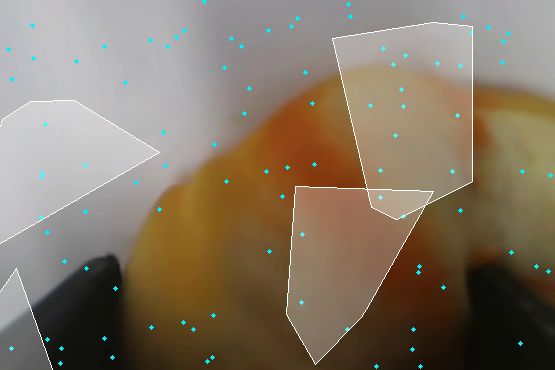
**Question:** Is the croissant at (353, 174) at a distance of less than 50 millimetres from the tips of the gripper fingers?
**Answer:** yes

